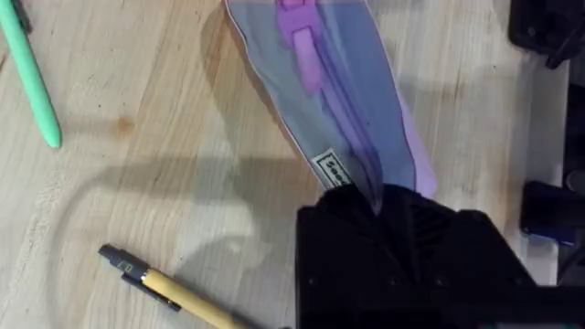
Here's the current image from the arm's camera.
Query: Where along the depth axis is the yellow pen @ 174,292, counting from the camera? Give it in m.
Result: 0.217 m.
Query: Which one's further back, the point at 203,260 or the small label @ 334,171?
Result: The point at 203,260.
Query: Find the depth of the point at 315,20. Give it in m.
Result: 0.169 m.
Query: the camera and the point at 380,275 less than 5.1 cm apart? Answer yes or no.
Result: No.
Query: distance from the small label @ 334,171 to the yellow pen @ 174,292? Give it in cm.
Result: 13.2 cm.
